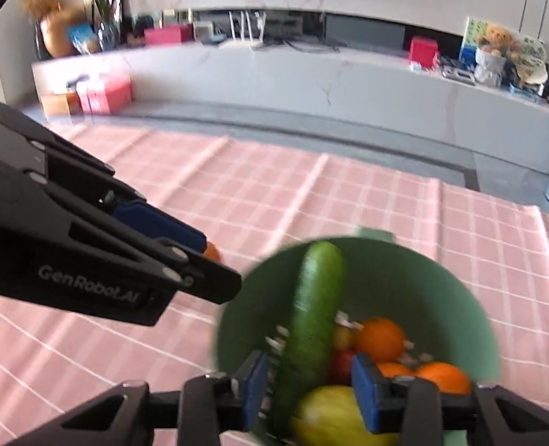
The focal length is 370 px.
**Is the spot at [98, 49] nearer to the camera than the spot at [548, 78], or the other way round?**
the spot at [548, 78]

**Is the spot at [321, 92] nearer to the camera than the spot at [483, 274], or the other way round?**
the spot at [483, 274]

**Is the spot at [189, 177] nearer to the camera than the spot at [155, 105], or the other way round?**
the spot at [189, 177]

